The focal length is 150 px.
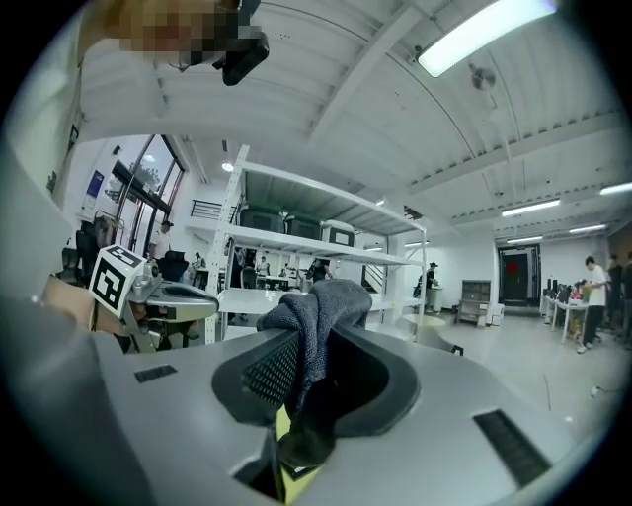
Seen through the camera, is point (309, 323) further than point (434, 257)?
No

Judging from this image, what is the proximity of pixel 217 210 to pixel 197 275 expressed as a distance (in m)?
4.57

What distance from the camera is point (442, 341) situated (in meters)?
1.13

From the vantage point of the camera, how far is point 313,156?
172.2 cm

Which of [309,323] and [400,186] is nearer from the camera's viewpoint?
[309,323]

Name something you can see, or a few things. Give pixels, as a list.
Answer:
- cloth (319, 307)

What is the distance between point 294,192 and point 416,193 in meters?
2.22

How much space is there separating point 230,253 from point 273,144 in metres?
1.36

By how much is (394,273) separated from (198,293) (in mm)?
2136

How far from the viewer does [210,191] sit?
5.82 m

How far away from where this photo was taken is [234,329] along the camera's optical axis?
1150mm

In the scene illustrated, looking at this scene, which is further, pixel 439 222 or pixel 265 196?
pixel 439 222

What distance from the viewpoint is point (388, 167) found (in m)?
2.01

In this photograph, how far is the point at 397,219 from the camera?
141.1cm

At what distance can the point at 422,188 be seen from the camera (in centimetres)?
209.0

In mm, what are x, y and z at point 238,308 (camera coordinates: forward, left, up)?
(739, 432, -307)

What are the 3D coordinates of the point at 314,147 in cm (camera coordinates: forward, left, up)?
(167.0, 3.3, 133.5)

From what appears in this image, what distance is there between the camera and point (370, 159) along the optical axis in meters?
1.92
